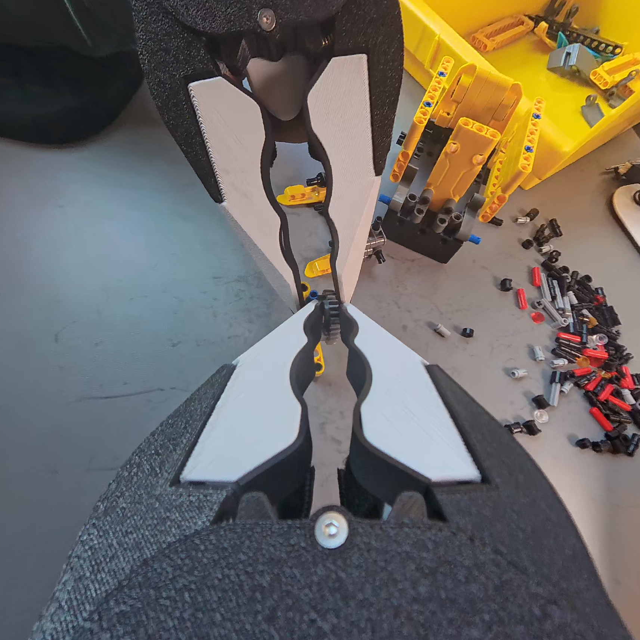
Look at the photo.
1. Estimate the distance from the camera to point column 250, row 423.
about 7.5cm
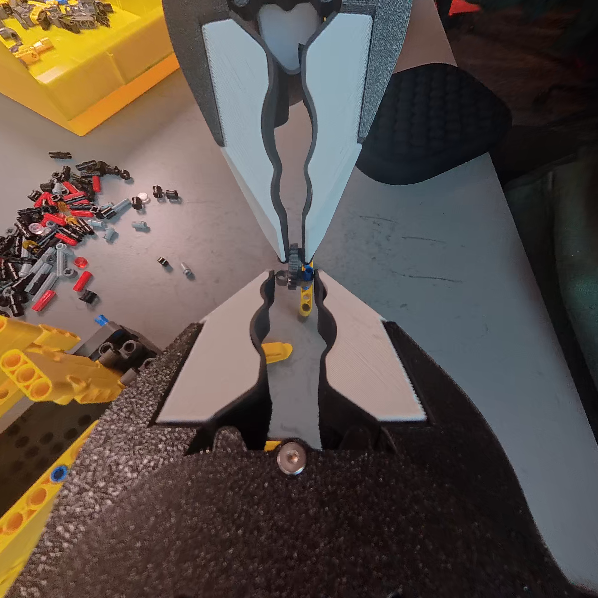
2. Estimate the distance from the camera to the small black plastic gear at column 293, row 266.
about 14.5cm
